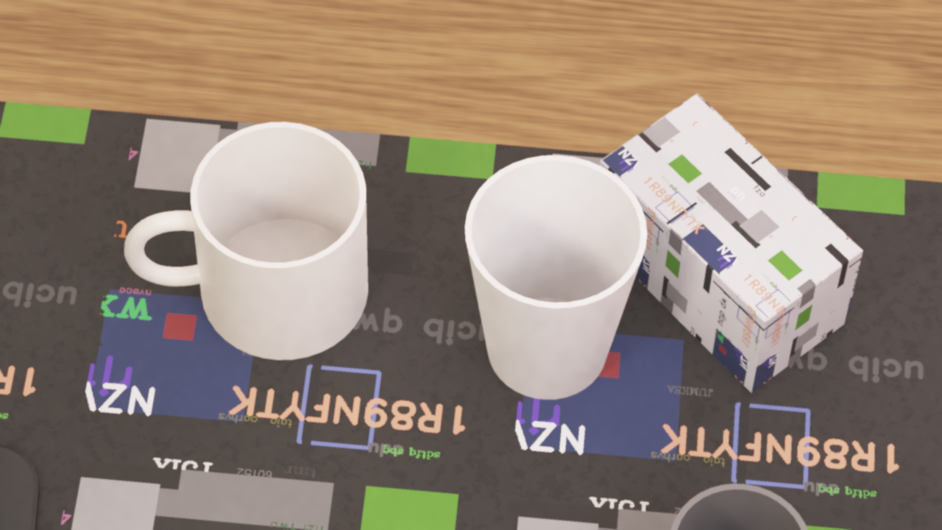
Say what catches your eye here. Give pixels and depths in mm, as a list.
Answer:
- mug [271,219]: 1609 mm
- box [734,244]: 1525 mm

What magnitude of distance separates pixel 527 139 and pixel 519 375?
1.191 m

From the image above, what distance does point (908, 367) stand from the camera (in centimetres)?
157.2

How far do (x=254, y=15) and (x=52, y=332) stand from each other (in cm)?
124.1

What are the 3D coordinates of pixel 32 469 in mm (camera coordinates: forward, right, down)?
(1521, -222, 103)

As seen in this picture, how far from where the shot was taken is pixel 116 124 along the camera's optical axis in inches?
64.79

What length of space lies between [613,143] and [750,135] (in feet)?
0.410

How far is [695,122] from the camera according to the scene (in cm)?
156.4

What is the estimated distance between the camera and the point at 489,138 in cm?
271.8

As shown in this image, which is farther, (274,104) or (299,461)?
(274,104)

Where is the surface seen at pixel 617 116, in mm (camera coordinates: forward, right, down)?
(2733, 133, -135)

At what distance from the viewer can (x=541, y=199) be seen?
152.3 centimetres

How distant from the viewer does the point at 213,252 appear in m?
1.505

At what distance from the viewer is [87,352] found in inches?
61.74

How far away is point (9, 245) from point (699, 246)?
0.370m

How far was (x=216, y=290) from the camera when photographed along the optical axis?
5.040 feet

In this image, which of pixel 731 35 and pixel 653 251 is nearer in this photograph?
pixel 653 251
